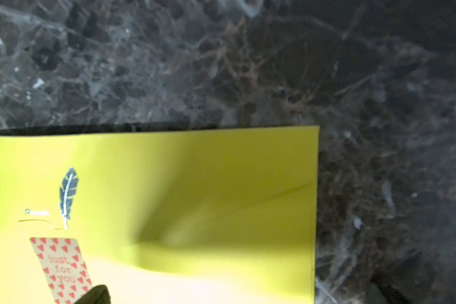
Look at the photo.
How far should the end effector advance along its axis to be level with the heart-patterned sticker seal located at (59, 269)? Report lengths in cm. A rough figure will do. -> About 2 cm.
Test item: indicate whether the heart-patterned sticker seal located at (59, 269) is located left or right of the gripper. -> Left.
